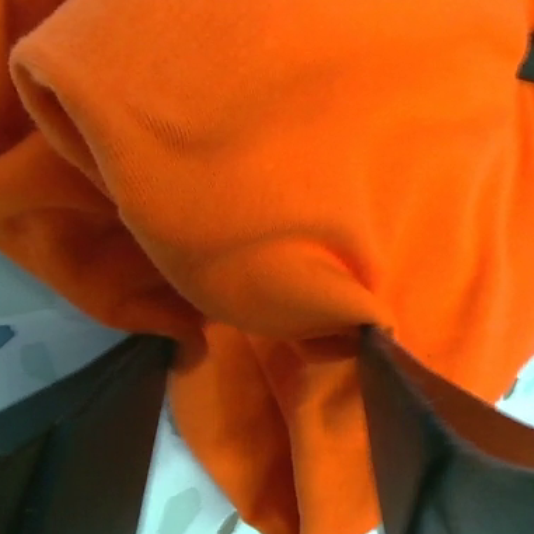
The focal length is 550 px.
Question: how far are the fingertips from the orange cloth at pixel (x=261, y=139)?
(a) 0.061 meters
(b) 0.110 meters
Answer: (a) 0.061 meters

